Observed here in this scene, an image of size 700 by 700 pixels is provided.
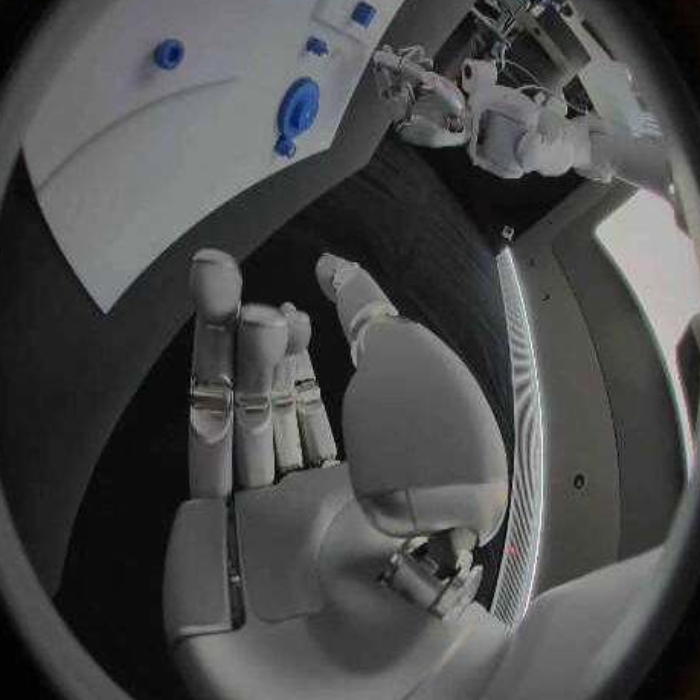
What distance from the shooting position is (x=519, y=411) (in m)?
1.178

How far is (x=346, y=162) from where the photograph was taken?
46.5cm

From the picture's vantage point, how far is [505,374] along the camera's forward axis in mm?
1351

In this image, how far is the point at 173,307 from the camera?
7.72 inches

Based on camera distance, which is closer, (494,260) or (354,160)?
(354,160)

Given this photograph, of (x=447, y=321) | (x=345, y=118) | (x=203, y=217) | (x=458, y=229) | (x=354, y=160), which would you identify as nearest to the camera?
(x=203, y=217)

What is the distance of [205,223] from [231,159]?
0.220 feet

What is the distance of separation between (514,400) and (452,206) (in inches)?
69.82

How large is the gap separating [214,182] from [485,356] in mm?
1560

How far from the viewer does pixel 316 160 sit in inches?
12.49

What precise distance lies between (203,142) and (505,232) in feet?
10.544

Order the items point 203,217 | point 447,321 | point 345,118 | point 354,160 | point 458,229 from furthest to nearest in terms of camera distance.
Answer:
point 458,229
point 447,321
point 354,160
point 345,118
point 203,217

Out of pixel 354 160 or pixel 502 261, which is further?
pixel 502 261

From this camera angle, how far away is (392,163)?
1.596 metres

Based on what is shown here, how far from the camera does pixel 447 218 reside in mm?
1741

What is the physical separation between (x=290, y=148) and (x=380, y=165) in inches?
66.24

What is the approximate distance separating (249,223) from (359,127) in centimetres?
32.3

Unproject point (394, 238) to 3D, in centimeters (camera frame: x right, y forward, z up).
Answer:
(26.9, 115.1, 53.4)

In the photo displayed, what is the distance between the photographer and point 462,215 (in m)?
2.079

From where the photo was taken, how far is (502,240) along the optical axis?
7.340 ft

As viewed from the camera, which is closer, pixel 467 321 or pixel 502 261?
pixel 467 321

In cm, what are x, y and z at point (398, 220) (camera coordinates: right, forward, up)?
(33.3, 125.4, 69.3)

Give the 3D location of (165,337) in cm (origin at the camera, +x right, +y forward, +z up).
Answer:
(-24.7, 20.8, 1.2)
